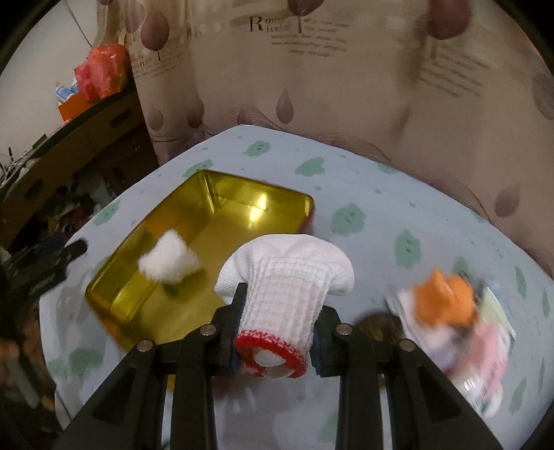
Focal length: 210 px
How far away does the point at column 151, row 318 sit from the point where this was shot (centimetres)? Roughly 19.4 centimetres.
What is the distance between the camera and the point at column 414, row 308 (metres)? Roughly 0.166 metres.
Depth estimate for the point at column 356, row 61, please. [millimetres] Roughly 248 millimetres.
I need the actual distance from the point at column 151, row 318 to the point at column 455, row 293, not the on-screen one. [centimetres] Roughly 31.1 centimetres.
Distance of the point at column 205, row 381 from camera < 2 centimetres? No.
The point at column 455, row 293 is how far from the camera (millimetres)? Roughly 139 millimetres.
